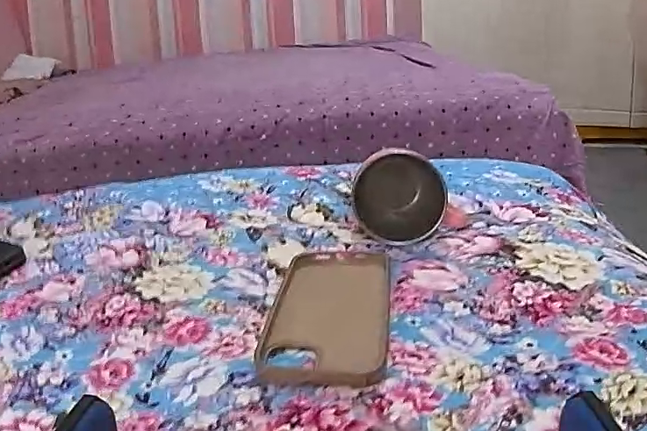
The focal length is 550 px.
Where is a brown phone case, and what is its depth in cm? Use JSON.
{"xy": [332, 302], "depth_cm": 36.9}
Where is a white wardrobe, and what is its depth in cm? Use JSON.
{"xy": [565, 1], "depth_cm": 232.0}
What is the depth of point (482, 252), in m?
0.419
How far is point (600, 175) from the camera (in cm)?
214.8
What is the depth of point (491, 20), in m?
2.342
